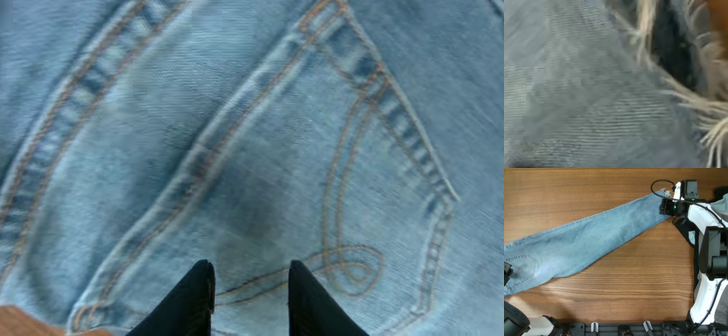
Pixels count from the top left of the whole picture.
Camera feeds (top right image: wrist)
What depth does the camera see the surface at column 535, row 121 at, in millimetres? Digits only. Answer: 110
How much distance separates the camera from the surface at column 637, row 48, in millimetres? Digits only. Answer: 101
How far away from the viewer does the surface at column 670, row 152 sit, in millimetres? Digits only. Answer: 99
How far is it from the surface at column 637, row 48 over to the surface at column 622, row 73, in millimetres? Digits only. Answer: 8
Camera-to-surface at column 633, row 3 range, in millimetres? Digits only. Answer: 101
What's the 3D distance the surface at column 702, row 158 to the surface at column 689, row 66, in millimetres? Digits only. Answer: 24
